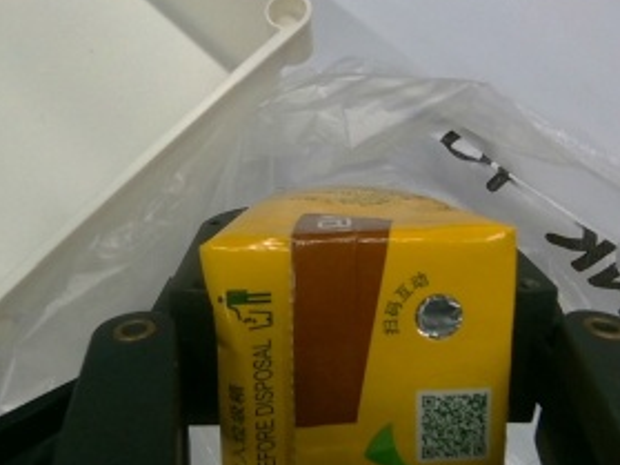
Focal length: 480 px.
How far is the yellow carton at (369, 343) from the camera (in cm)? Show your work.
Physical span ≈ 4.3 cm
Opposite edges: (218, 343), (510, 343)
Apparent span = 510 - 218 = 292 px
Depth = focal length × physical span / apparent span = 480 × 4.3 / 292 = 7.1 cm
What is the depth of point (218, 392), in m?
0.073
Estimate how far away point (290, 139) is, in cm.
18.1
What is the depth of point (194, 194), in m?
0.204
